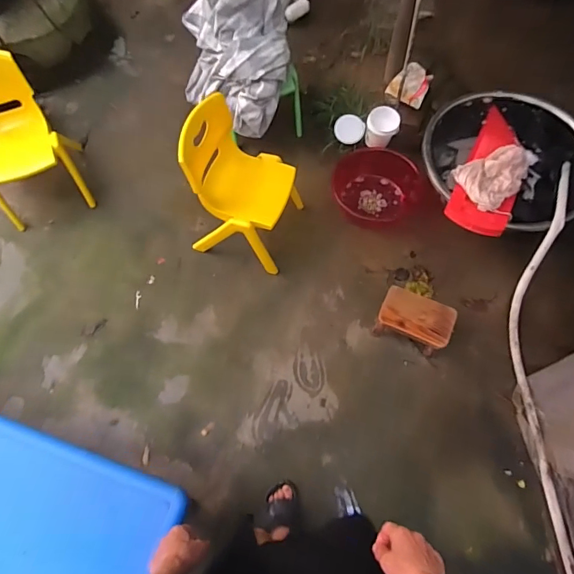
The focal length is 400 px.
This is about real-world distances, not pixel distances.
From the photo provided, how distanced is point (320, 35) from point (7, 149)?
1.476 m

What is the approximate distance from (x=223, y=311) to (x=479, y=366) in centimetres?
89.0

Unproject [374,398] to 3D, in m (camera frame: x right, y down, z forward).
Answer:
(0.292, 0.383, 1.363)

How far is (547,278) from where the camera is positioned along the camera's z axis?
143.5 cm

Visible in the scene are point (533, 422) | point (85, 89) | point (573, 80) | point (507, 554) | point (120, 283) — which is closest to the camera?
point (507, 554)

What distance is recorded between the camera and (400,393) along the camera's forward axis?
136.2 centimetres

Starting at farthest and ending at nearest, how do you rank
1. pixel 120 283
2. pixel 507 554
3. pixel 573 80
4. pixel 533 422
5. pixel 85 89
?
pixel 573 80
pixel 85 89
pixel 120 283
pixel 533 422
pixel 507 554

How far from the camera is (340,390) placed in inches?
54.35

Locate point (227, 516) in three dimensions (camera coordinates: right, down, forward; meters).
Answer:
(-0.189, 0.724, 1.224)

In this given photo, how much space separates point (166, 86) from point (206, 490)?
1553 mm

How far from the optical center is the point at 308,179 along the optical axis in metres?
1.780

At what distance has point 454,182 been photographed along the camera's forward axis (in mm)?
1488

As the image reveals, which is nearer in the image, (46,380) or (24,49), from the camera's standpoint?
(46,380)

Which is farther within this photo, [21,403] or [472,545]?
[21,403]

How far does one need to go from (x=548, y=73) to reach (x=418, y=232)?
136.4cm

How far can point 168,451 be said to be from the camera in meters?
1.284

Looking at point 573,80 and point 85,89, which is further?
point 573,80

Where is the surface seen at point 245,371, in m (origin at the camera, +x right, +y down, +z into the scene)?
(-0.147, 0.298, 1.391)

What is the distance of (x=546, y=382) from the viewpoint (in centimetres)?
126.3

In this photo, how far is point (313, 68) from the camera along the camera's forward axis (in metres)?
2.028

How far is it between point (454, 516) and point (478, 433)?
263 mm

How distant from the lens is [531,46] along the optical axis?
2169 mm

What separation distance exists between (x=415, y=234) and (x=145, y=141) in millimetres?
1189
